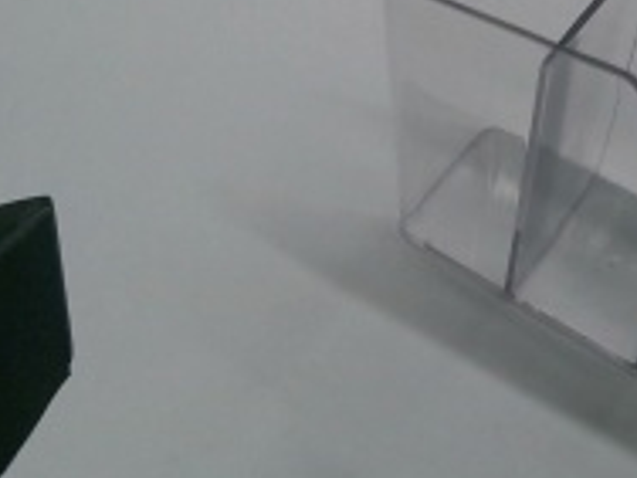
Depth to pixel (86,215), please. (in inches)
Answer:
10
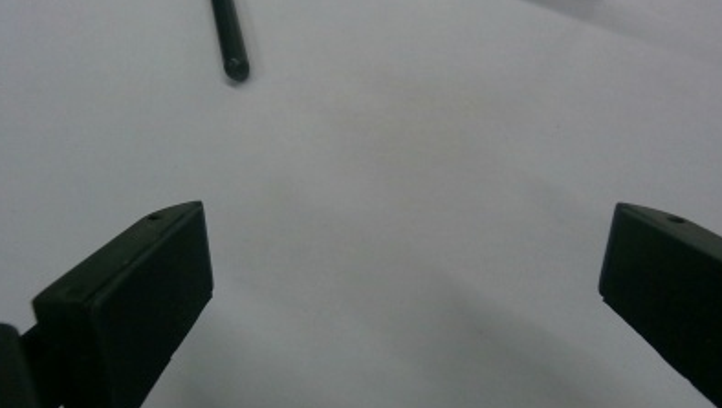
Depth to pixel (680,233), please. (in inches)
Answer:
3
